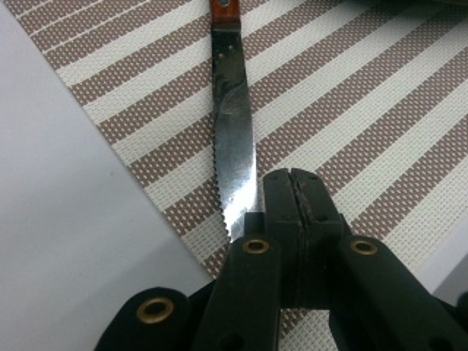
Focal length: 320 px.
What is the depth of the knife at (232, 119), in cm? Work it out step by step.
Real size: about 1.4 cm
Edges: (214, 121), (251, 118)
Size in the image = sqrt((251 - 214)^2 + (121 - 118)^2) = 37 px
Depth = focal length * real size / size in the image = 320 * 1.4 / 37 = 12.1 cm
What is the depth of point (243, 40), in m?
0.14
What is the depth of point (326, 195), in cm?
8.6
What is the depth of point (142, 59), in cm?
13.7
